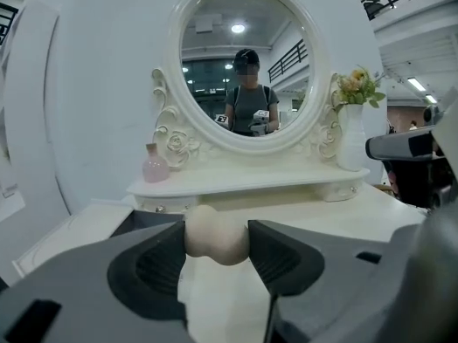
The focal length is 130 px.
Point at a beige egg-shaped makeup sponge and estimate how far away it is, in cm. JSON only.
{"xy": [215, 234], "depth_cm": 7.9}
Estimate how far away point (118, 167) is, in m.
0.46
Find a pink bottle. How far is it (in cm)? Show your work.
Location: (155, 165)
Endpoints: (143, 163), (166, 163)
Size in the image = 166 - 143 = 23 px
True size ≈ 6.3 cm
Distance = focal length · true size / size in the image = 130 · 6.3 / 23 = 35.6 cm
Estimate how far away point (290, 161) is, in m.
0.40
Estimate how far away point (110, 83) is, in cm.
37.8
